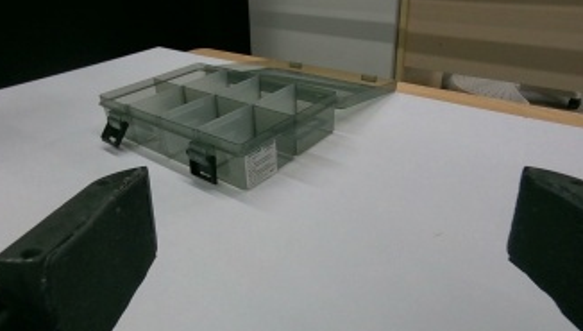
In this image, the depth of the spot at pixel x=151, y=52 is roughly 68.3 cm.
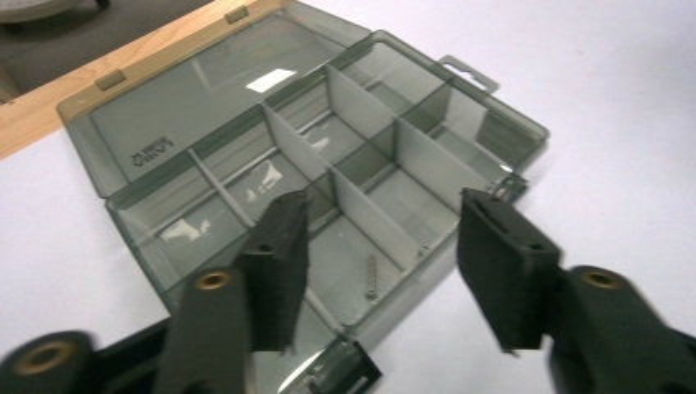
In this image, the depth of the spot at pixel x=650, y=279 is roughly 18.3 cm.
